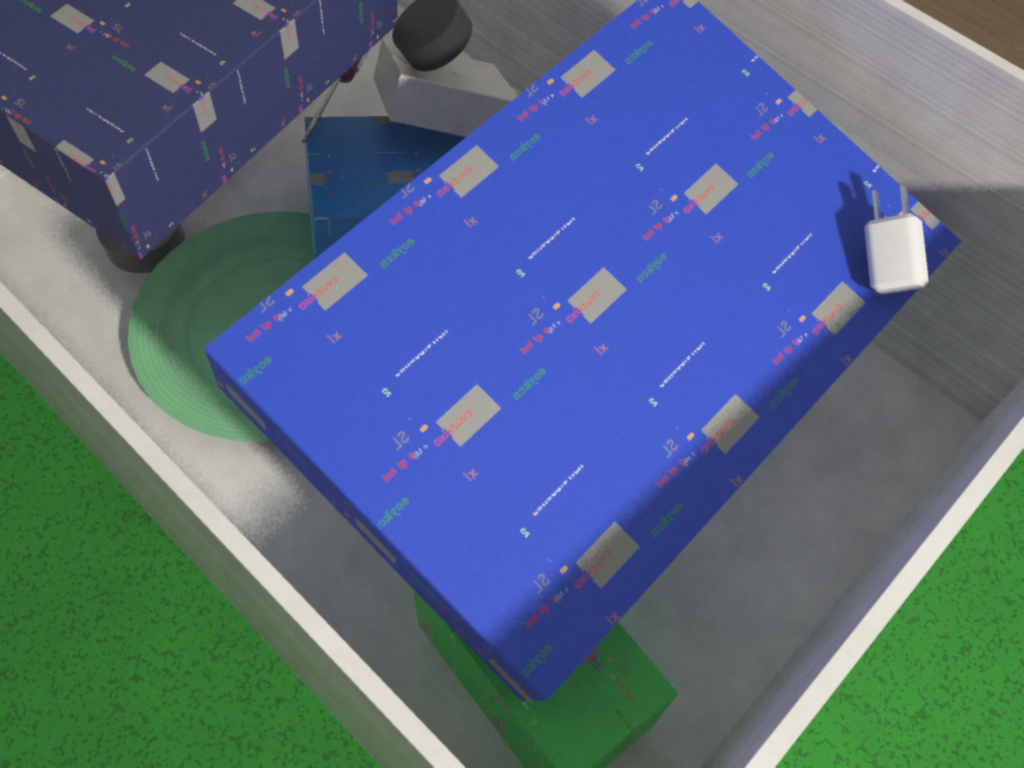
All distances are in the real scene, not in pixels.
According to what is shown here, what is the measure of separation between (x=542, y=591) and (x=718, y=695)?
172 mm

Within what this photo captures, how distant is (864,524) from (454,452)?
0.929 ft

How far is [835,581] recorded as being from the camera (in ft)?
1.838

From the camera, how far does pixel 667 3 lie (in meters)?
0.510

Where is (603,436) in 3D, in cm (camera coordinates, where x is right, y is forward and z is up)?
(4.0, 43.3, -2.3)

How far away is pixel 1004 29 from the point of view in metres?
1.993

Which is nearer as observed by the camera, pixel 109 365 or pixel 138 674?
pixel 138 674

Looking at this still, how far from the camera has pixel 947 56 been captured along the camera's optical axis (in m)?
0.475

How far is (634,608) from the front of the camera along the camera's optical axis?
0.548 m

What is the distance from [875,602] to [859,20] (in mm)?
308

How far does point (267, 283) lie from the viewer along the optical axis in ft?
2.111

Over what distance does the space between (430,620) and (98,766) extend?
0.184 meters

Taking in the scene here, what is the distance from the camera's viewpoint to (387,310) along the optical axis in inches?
17.10

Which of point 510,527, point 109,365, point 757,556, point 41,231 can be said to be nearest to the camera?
point 510,527

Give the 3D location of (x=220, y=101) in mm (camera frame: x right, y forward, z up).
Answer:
(-143, 488, 139)

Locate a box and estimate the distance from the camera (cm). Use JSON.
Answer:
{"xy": [440, 92], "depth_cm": 58.7}

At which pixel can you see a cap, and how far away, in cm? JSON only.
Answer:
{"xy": [432, 33], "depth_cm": 57.3}

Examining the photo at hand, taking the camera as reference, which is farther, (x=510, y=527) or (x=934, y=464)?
(x=934, y=464)

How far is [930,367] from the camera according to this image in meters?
0.617
